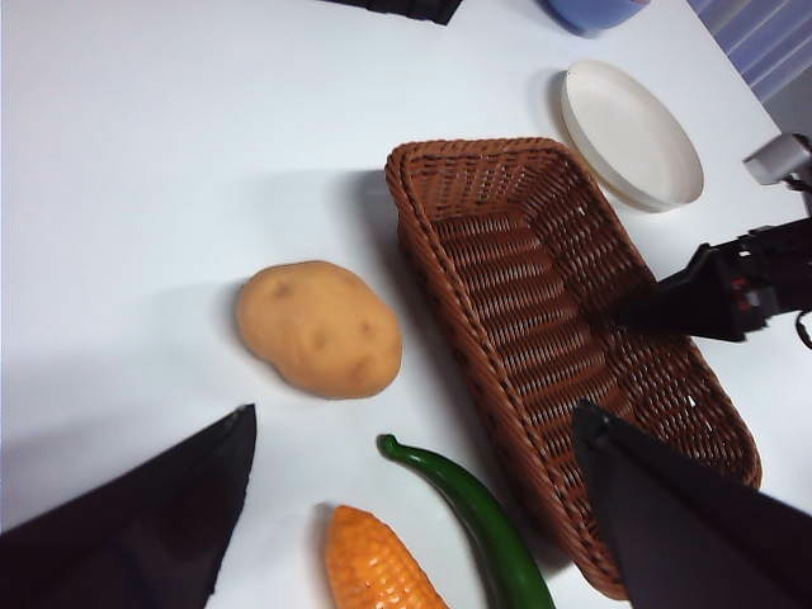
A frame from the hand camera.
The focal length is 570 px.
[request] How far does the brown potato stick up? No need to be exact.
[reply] It's 6 cm tall.
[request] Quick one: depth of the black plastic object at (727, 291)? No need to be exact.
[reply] 37 cm.
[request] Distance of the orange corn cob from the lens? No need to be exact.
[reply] It's roughly 26 cm from the lens.
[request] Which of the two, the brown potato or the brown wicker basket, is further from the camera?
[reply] The brown wicker basket is more distant.
